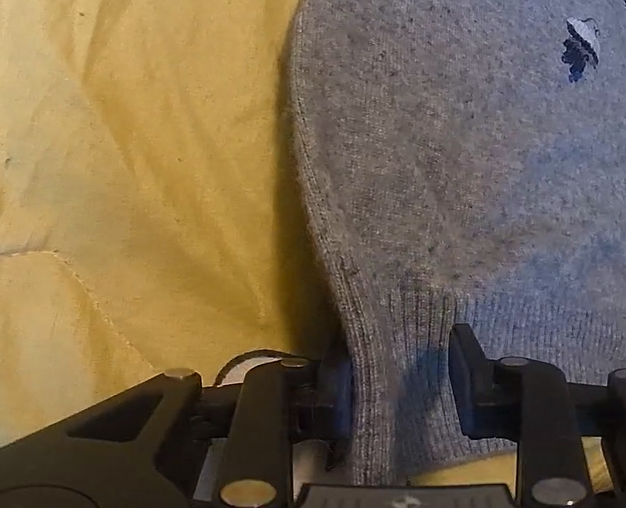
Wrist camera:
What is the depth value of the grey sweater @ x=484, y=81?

21.0 centimeters

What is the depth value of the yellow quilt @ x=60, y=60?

12.4 centimeters

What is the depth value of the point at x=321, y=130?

15.9 centimeters

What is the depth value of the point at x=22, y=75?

11.8 centimeters

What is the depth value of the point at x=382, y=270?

15.9 centimeters

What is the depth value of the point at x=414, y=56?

19.0 centimeters

